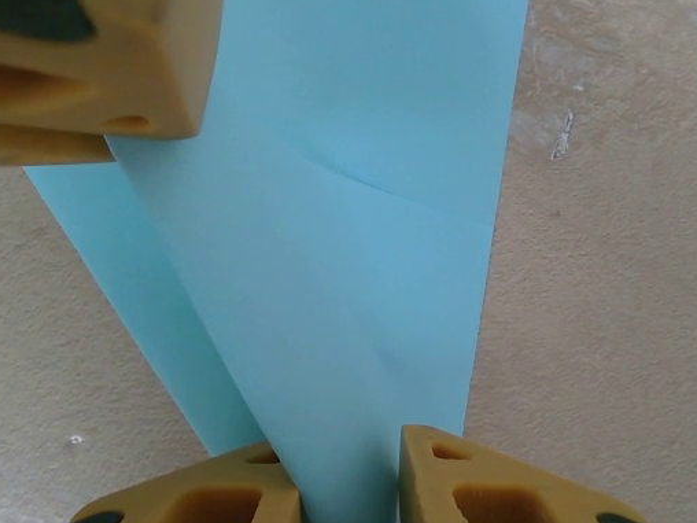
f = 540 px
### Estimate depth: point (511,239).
It's about 4.5 inches away.

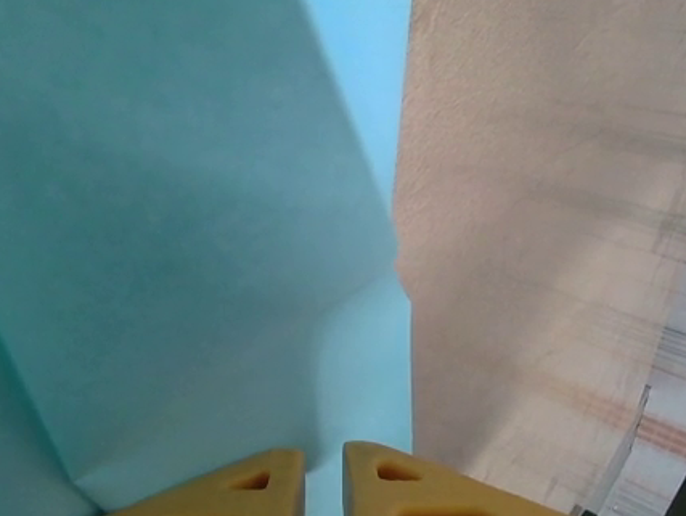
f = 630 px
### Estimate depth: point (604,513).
It's about 26.1 inches away.

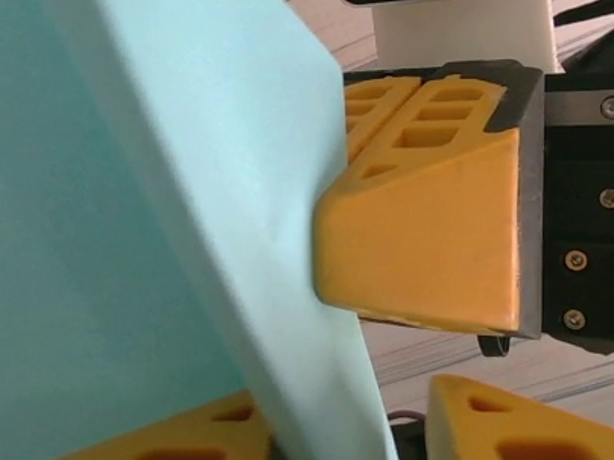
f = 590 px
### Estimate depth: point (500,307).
It's about 3.6 inches away.

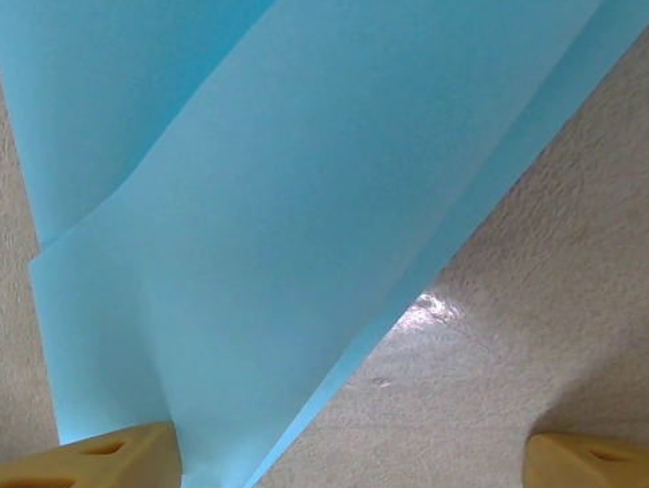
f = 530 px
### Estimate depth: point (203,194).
It's about 3.0 inches away.

